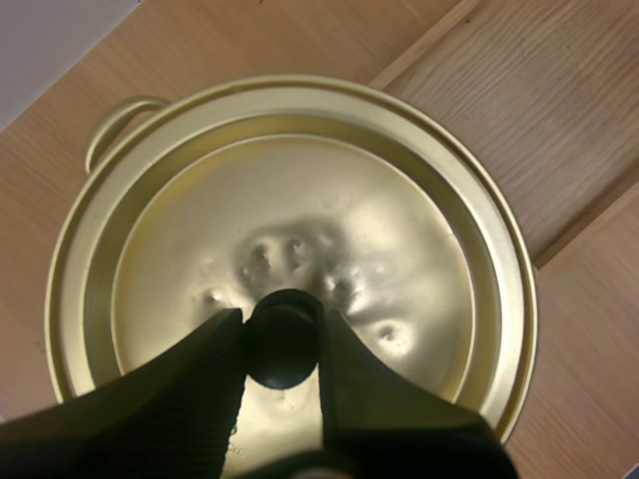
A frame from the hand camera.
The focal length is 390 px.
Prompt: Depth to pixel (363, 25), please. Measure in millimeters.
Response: 262 millimeters

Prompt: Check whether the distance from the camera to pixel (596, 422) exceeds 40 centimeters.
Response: nope

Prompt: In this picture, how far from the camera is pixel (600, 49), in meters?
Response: 0.253 meters

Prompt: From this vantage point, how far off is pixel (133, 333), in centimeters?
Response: 15.0 centimeters

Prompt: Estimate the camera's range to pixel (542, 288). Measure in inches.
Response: 10.2 inches

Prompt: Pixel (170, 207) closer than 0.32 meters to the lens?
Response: yep

